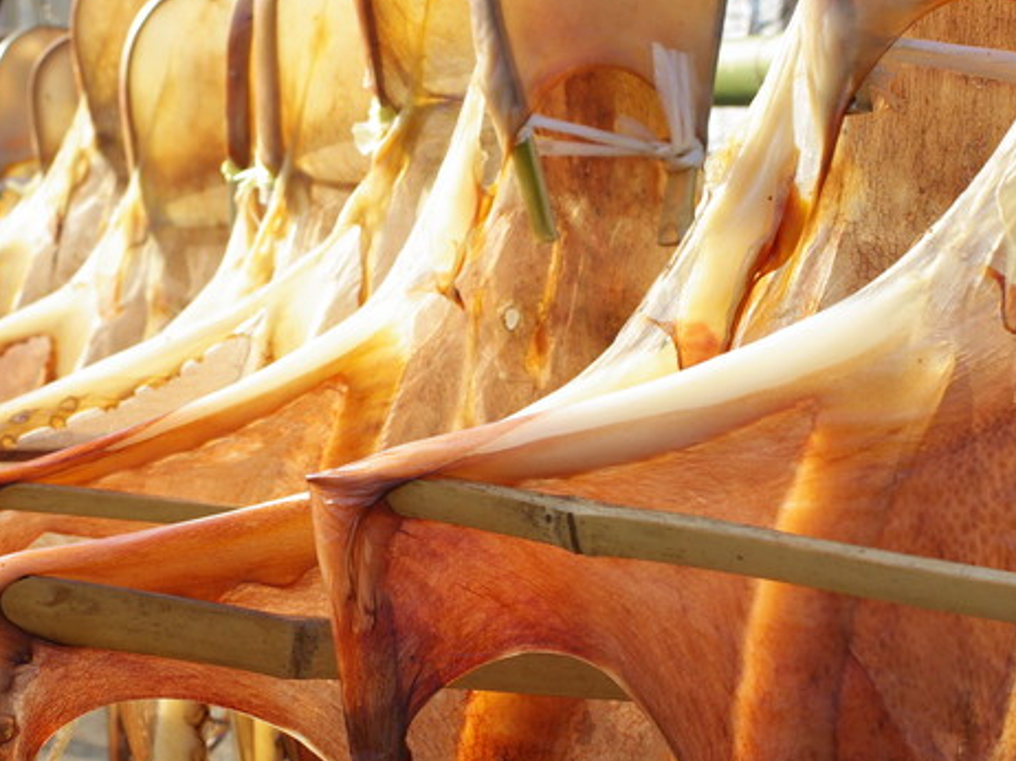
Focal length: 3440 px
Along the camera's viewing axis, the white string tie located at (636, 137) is 2.5m out.
